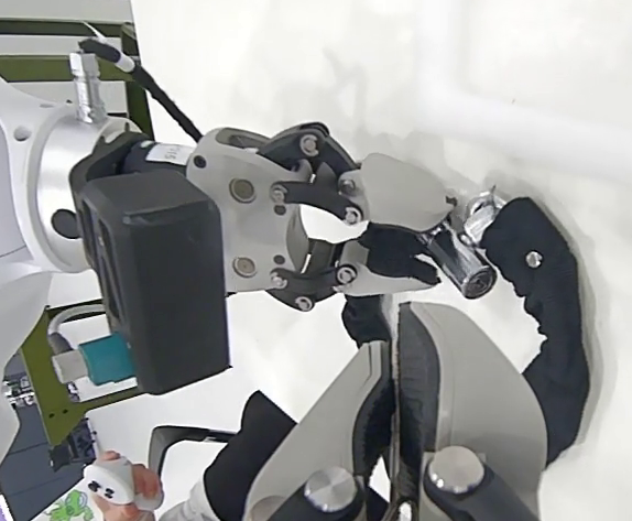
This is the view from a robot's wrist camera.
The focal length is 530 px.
What's the camera's distance to the surface at (409, 130) (cm)? Answer: I'd estimate 29.9 cm.
What's the distance from my viewpoint to the surface at (138, 241) (cm)? Answer: Maybe 15.8 cm.
Give me the range from the camera to the surface at (565, 282). In cm, please. Answer: Its depth is about 21.9 cm.
